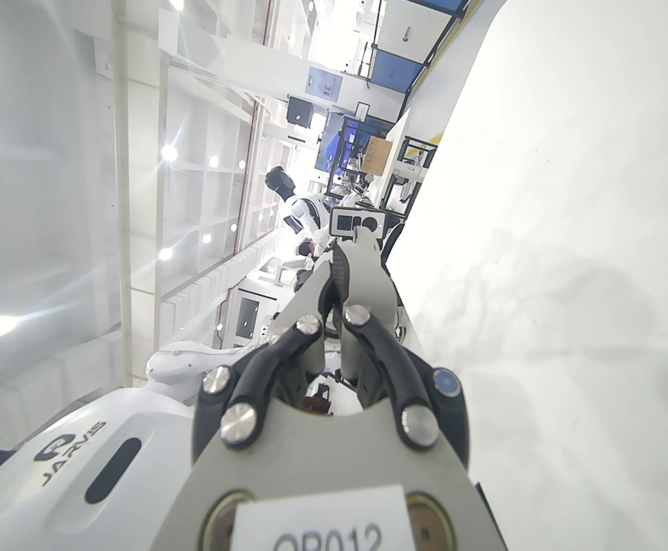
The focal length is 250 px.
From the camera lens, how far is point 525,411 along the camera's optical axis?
0.587ft

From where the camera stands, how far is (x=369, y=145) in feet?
5.20

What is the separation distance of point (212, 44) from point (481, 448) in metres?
4.51

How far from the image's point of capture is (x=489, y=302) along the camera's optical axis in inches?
9.91

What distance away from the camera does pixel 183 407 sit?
0.40m

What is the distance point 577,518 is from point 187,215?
4900mm

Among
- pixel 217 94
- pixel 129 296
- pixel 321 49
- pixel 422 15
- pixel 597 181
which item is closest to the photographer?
pixel 597 181

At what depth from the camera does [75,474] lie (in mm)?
253

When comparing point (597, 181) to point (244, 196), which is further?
point (244, 196)

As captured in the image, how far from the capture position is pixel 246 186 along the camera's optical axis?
5.32 m

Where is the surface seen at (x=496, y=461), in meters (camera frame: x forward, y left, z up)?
(0.188, -0.126, -0.158)

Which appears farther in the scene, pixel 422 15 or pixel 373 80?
pixel 373 80

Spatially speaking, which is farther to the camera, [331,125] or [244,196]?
[244,196]

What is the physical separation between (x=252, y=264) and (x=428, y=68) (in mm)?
5032

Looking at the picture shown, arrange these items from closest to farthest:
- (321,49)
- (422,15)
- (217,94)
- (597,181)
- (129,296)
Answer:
1. (597,181)
2. (422,15)
3. (129,296)
4. (217,94)
5. (321,49)

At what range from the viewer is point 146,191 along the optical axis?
9.678 ft

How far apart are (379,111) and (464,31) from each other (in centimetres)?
173.3

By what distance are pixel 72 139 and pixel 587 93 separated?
3797 millimetres

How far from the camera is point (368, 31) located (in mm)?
4040

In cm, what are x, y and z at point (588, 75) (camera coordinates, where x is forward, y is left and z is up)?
(21.1, -22.6, 17.1)

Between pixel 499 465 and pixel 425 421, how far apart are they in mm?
200

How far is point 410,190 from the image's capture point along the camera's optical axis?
8.494 feet

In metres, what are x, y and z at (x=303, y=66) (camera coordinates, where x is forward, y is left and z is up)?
(3.379, 0.511, 2.865)
